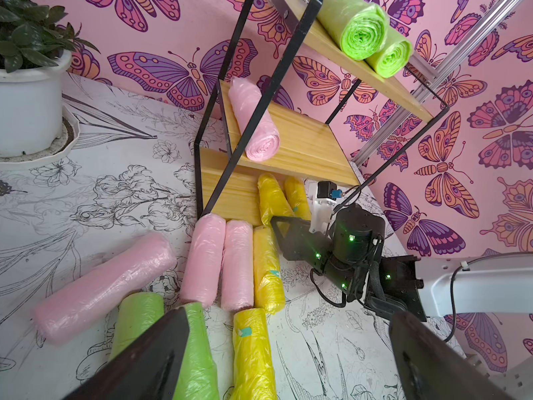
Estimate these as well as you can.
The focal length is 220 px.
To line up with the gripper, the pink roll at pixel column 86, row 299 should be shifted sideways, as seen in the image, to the right.
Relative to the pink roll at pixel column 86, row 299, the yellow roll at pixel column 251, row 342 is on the right in the image.
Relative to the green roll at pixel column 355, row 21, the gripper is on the left.
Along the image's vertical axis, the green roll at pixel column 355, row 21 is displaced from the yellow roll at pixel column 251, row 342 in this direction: up.
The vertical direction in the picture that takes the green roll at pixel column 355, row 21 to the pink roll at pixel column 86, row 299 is down.
